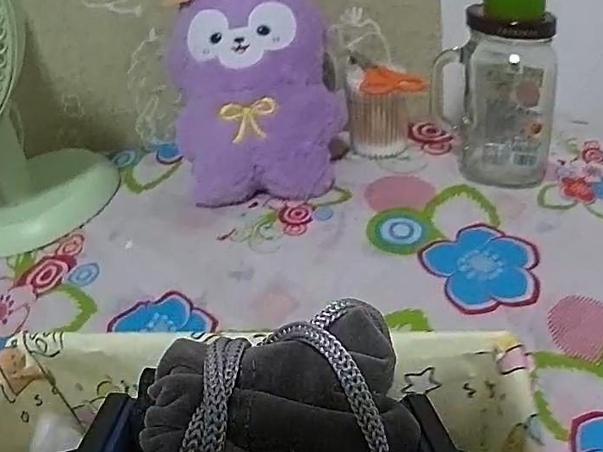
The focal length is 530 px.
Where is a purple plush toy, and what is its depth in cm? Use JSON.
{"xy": [244, 59], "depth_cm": 39.3}
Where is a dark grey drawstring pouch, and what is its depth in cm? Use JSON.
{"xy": [287, 436], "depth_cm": 9.7}
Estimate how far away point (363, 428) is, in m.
0.09
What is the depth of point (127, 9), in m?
0.47
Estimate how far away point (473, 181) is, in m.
0.41
